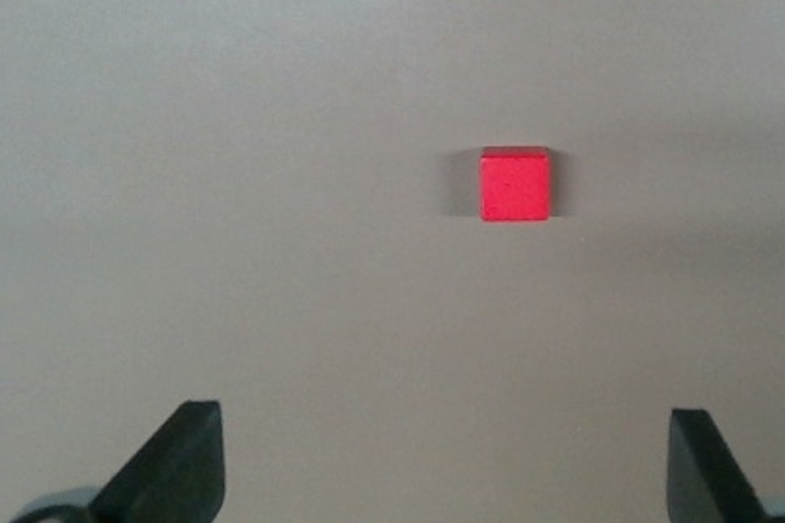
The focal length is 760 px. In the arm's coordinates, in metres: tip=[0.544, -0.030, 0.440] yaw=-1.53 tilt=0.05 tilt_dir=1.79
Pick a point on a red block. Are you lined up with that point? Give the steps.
Red block: at (518, 186)
Where the gripper would land: (507, 199)
Gap right in the image ≈ 0.008 m
Gap up in the image ≈ 0.010 m
Image right, in the arm's axes = (cos(yaw), sin(yaw)) = (cos(-1.53), sin(-1.53)) = (0.041, -0.999)
Image up, in the arm's axes = (-sin(yaw), cos(yaw)) = (0.999, 0.041)
Move = gap right · image right + gap up · image up = 0.008 · (0.041, -0.999) + 0.010 · (0.999, 0.041) = (0.010, -0.008) m
Goal = tip + move = (0.544, -0.030) + (0.010, -0.008) = (0.554, -0.038) m
Distance to move = √(0.010² + (-0.008)²) = 0.013 m
Lined up (within 0.02 m)? 0.013 < 0.02, so yes
